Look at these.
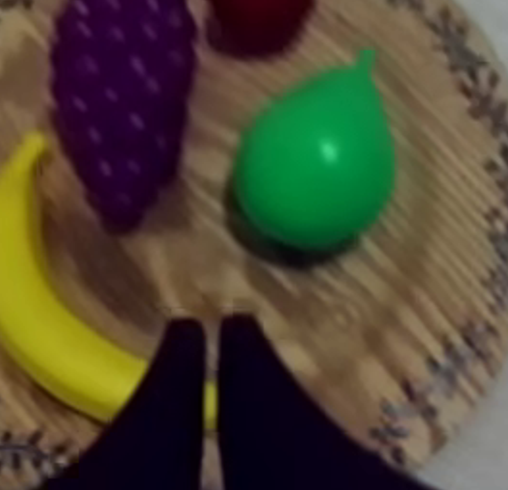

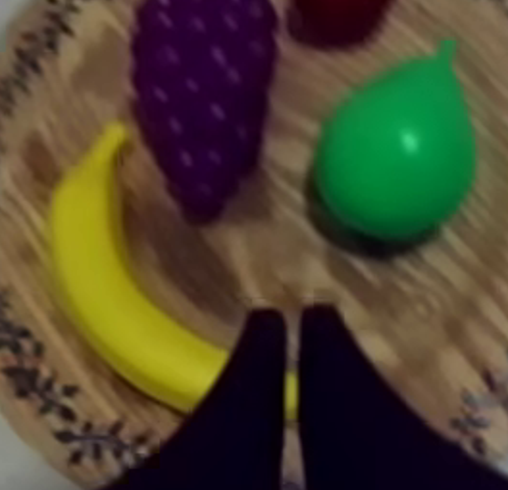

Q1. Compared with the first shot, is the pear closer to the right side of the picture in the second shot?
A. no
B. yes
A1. B

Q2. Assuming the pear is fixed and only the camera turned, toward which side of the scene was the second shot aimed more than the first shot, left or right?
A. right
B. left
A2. B

